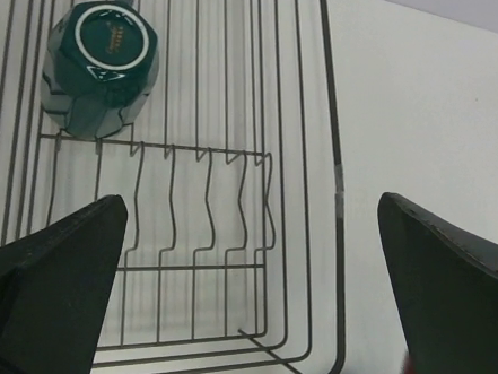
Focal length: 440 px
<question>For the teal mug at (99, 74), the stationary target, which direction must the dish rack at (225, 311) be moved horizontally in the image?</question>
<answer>left</answer>
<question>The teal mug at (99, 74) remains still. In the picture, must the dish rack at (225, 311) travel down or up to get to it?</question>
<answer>up</answer>
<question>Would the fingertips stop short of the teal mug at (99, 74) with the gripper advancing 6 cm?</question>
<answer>Yes.</answer>
